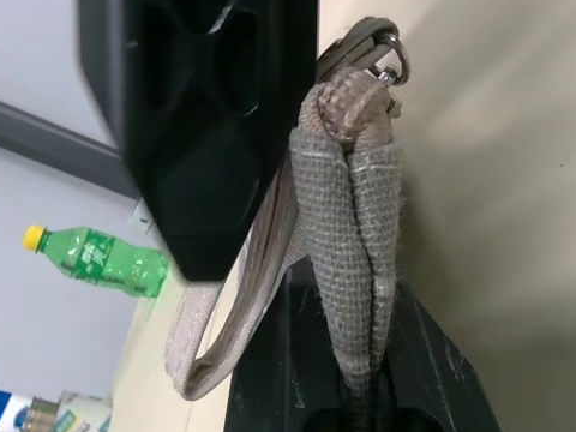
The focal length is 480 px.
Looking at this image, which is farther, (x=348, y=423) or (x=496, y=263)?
(x=496, y=263)

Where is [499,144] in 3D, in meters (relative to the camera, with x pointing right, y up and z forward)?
(0.060, 0.020, 0.133)

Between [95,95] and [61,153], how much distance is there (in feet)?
3.155

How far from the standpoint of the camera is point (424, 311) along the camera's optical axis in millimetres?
72

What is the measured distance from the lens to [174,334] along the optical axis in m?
0.081

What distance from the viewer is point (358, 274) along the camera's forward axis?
6.0 centimetres

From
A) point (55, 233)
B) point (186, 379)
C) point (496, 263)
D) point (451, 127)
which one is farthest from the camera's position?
point (55, 233)

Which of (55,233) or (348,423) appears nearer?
(348,423)

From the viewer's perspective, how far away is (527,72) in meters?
0.134

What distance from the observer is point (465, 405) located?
0.193 feet

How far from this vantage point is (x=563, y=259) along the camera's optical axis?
0.328 ft

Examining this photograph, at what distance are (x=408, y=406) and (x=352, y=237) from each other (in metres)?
0.022

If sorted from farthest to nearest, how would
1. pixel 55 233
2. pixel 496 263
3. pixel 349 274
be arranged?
pixel 55 233
pixel 496 263
pixel 349 274

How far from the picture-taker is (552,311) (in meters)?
0.098

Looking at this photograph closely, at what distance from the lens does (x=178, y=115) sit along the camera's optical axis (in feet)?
0.192

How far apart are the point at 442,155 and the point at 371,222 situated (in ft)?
0.349

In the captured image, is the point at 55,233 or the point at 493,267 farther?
the point at 55,233

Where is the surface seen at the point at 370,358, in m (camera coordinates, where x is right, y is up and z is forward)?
(0.011, -0.019, 0.064)

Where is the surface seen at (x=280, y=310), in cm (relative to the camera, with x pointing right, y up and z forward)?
(-0.1, -1.4, 7.1)

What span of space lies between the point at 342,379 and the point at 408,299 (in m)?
0.019

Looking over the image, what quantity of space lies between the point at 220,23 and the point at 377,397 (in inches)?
2.05

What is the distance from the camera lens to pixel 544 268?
10.4 cm

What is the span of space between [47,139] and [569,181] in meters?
0.967
